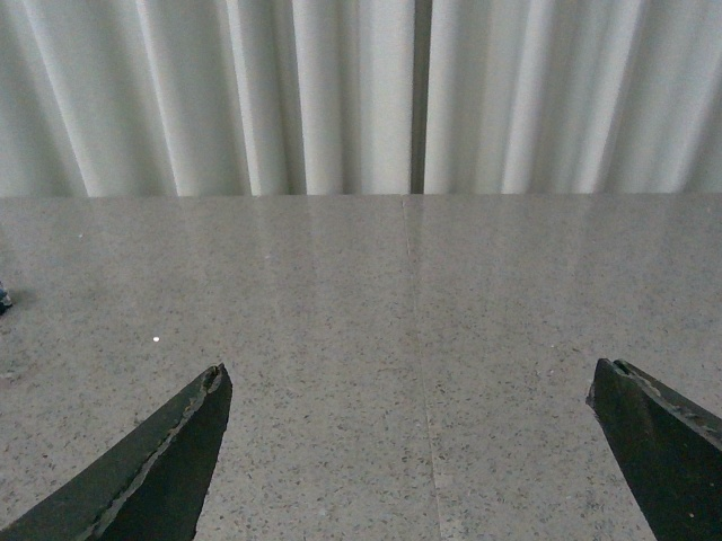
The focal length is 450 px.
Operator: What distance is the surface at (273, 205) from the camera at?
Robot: 62.4 cm.
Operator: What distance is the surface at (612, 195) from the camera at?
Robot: 64.4 cm.
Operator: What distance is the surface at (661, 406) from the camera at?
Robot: 8.0 cm.
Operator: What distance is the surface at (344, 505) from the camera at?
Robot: 24.6 cm.
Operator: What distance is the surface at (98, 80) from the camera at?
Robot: 62.0 cm.
